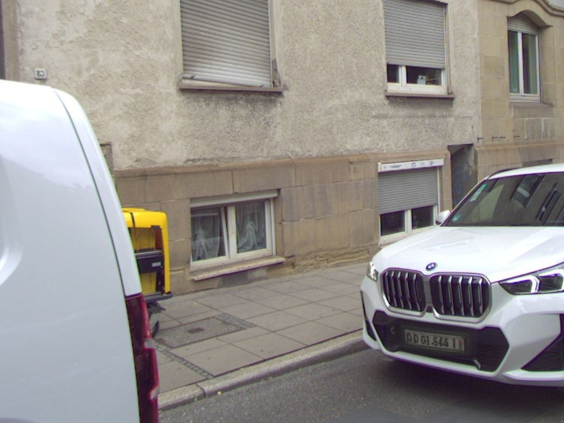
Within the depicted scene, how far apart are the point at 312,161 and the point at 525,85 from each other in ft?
23.3

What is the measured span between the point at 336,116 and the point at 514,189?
3217 mm

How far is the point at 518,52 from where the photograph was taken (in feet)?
41.4

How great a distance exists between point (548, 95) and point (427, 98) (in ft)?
16.4

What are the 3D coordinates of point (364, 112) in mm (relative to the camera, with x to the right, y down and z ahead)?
(1339, -1517, 8900)

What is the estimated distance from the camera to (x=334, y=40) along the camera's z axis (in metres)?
8.37

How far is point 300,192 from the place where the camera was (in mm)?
8008

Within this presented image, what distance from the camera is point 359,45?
8.72 m

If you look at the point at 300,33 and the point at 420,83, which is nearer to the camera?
the point at 300,33

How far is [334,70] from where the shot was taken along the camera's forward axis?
840cm

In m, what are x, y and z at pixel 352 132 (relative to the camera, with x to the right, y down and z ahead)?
(1.12, -1.18, 8.75)

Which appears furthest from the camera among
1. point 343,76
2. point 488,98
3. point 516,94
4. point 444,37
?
point 516,94

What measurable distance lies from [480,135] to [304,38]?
4.82 m

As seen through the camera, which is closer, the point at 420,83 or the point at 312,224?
the point at 312,224

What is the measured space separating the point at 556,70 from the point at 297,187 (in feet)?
27.9

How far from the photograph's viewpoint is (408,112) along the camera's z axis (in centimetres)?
958

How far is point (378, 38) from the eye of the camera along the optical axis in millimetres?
9009

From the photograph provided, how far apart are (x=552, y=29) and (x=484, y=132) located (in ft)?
12.8

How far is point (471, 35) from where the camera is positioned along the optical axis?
1070cm

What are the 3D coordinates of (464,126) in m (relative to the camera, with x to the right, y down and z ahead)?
(3.49, -1.56, 10.67)

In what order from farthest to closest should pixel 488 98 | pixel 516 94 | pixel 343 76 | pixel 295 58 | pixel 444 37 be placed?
pixel 516 94
pixel 488 98
pixel 444 37
pixel 343 76
pixel 295 58

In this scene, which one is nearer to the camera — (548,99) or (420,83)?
(420,83)

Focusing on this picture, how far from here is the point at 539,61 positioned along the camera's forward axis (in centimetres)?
1308
